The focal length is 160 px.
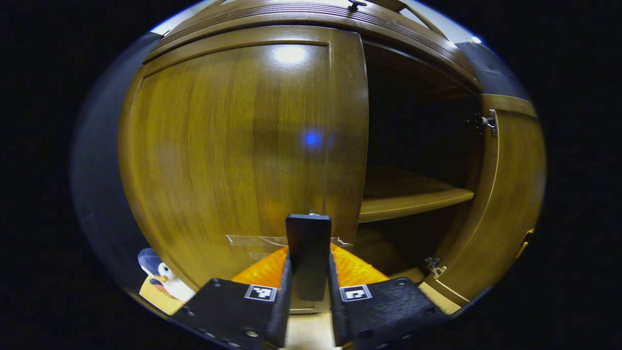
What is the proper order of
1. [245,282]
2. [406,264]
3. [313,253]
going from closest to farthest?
1. [245,282]
2. [313,253]
3. [406,264]

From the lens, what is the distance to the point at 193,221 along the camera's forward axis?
13.3 cm

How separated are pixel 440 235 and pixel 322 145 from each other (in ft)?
1.16

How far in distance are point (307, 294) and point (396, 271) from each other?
30.7 centimetres

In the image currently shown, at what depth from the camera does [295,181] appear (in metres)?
0.13

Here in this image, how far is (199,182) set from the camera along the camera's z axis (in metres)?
0.12

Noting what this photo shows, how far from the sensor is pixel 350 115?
4.71 inches

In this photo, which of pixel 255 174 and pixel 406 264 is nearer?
pixel 255 174

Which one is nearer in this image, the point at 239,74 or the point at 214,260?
the point at 239,74

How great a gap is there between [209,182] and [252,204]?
0.05 metres

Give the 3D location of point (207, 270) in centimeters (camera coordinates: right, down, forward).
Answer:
(-15.0, 15.5, 15.6)

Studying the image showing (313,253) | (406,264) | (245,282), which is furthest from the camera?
(406,264)

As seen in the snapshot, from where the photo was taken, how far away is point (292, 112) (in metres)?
0.12

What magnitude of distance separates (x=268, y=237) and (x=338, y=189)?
0.277 feet

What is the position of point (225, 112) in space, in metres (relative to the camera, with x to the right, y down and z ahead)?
(-0.070, -0.058, 0.110)

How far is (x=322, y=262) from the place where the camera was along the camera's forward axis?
118mm

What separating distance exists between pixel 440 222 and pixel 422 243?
0.285 feet

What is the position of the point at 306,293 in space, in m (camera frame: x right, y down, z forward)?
(-0.005, 0.143, 0.128)

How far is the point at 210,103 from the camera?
0.10 meters

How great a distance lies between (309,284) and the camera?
12.4cm

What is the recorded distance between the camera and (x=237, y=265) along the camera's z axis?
0.15 meters

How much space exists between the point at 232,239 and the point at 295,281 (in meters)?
0.08

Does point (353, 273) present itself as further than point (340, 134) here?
No
